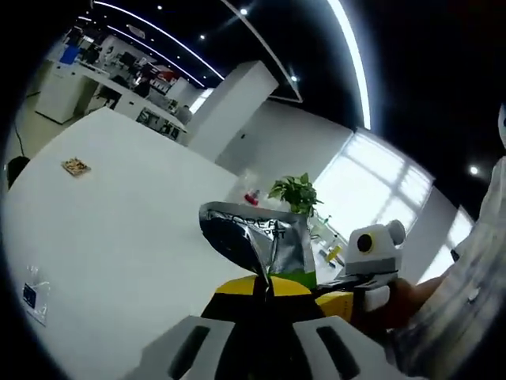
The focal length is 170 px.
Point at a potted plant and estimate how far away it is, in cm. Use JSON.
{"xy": [294, 194], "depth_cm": 118.6}
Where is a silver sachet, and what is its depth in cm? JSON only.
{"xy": [257, 237], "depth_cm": 12.0}
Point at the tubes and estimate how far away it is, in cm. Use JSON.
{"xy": [251, 195], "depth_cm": 44.0}
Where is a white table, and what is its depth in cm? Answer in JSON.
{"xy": [118, 229], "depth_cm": 19.6}
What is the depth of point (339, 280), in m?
0.178
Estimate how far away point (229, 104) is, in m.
2.478
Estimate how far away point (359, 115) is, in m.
2.370
